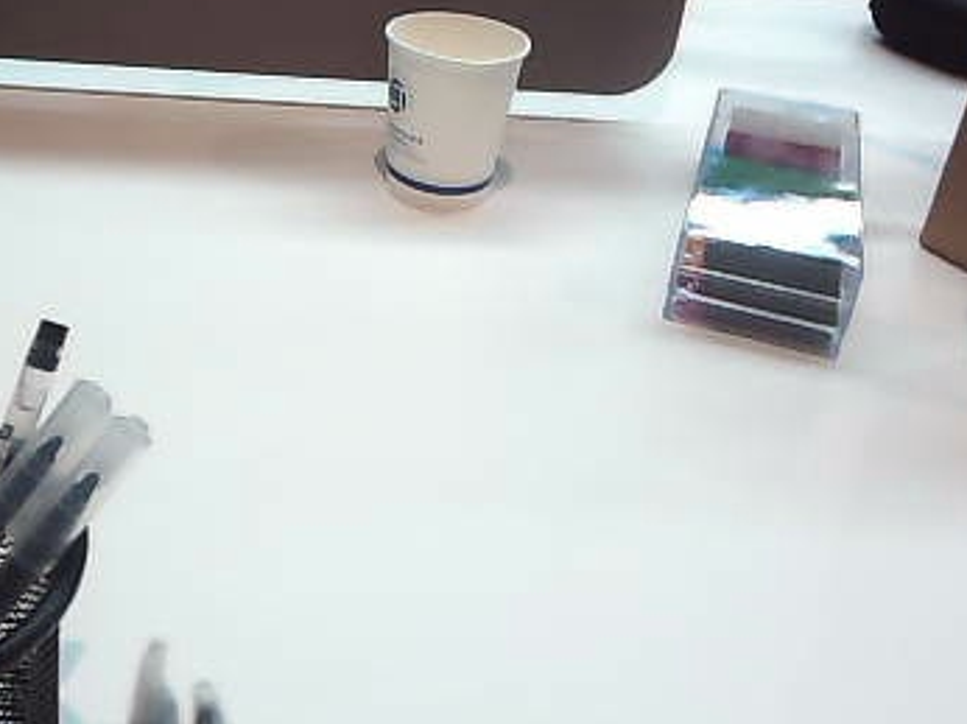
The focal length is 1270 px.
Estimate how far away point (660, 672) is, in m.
0.381
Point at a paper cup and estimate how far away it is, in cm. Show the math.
Location: (454, 60)
Endpoints: (454, 197), (458, 13)
Span in pixels = √((458 − 454)² + (197 − 13)²) = 184 px
True span ≈ 9.6 cm
Distance = focal length × true span / span in pixels = 1270 × 9.6 / 184 = 66.3 cm
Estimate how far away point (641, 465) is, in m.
0.471
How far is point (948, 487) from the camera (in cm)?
47.4
